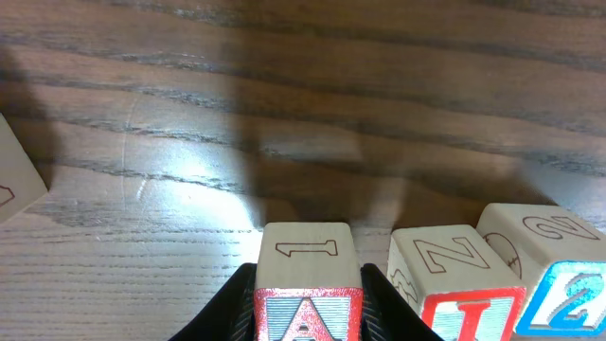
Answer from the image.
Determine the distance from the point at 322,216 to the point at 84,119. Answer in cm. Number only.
7.8
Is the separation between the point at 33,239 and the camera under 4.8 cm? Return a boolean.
false
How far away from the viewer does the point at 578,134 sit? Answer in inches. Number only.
3.9
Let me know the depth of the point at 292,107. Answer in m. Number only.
0.090
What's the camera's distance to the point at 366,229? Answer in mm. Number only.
110
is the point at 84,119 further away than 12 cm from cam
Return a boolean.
false
